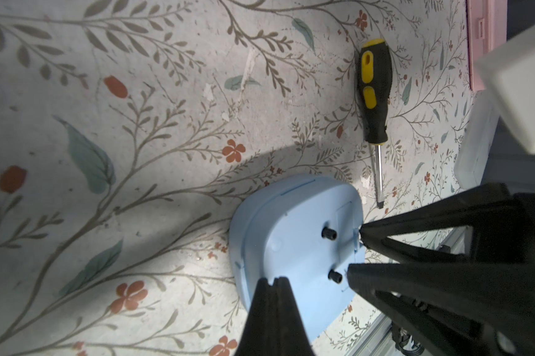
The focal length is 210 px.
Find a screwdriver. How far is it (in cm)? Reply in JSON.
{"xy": [374, 64], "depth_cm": 16.5}
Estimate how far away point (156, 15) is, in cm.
9.5
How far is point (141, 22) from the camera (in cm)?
9.2
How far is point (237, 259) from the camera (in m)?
0.115
